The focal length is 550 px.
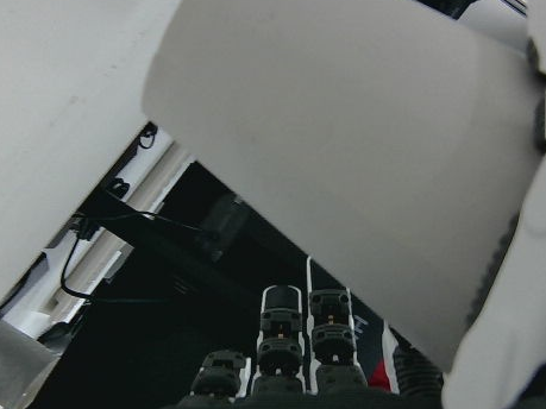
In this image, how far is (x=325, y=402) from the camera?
9.1cm

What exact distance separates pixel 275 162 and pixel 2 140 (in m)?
0.241

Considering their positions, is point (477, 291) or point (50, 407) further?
point (50, 407)

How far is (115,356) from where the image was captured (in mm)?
604

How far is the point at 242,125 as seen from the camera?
12.9 centimetres

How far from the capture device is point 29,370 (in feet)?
1.655

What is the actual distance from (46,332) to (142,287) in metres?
0.122

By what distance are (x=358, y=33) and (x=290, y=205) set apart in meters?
0.040

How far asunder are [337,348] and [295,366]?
0.055ft

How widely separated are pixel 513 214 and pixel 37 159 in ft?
1.080

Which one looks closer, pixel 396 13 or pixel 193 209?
pixel 396 13

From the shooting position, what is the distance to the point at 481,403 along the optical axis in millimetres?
74

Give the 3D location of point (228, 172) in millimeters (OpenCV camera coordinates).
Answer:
(-11, -8, 135)

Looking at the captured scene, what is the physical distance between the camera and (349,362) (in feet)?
0.628

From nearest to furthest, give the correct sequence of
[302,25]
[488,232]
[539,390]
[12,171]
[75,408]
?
[539,390], [488,232], [302,25], [12,171], [75,408]

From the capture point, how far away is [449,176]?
0.106 metres

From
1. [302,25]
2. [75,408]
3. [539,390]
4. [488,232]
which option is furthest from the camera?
[75,408]

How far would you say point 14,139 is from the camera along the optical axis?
321 mm

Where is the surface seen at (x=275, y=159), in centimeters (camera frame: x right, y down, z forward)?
(0.1, -1.0, 12.4)

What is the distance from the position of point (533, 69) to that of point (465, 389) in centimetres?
6.6

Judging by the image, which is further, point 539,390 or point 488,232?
point 488,232

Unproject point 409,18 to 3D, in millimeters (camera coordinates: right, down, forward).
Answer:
(29, -40, 121)

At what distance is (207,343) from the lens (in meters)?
0.602
